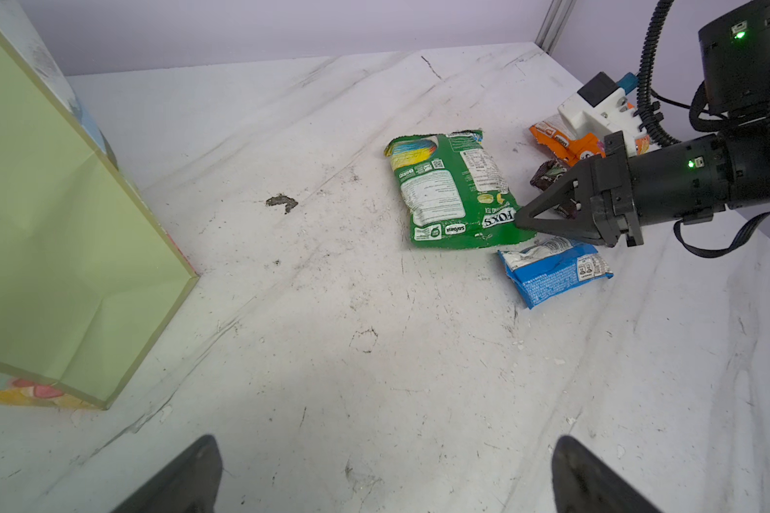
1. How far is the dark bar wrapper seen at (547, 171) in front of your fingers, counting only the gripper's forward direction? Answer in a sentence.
Ignoring sideways offset, the dark bar wrapper seen at (547, 171) is ahead of the fingertips along the gripper's pointing direction by 34.0 centimetres.
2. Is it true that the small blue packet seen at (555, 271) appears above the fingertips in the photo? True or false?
True.
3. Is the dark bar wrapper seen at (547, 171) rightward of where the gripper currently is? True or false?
True.
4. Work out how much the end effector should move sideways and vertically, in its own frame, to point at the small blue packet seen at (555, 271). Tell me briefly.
Move the gripper 16.8 centimetres right and 6.0 centimetres down.
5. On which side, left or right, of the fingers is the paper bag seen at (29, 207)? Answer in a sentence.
To grasp the paper bag seen at (29, 207), the jaws have to slide left.
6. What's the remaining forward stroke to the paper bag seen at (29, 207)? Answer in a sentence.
The fingertips would draw even with the paper bag seen at (29, 207) after a forward move of 9.1 centimetres.
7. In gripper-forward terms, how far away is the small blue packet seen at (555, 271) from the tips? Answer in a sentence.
Measured along the approach axis, the fingertips are short of the small blue packet seen at (555, 271) by 22.5 centimetres.
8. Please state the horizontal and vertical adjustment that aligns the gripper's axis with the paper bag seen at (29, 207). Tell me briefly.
Go 16.8 centimetres left and 4.2 centimetres up.
